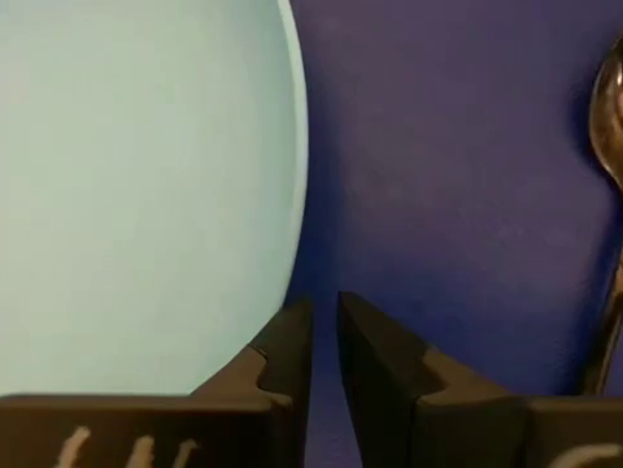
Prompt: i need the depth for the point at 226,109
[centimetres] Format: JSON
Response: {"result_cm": 13.9}

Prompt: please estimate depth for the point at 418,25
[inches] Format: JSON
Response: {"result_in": 5.2}

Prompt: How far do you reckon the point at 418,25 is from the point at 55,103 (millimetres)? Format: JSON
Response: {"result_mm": 136}

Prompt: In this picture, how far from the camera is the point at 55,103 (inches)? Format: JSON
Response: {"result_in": 6.2}

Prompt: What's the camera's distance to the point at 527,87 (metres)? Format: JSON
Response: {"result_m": 0.125}

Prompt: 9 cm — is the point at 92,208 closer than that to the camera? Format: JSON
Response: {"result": false}

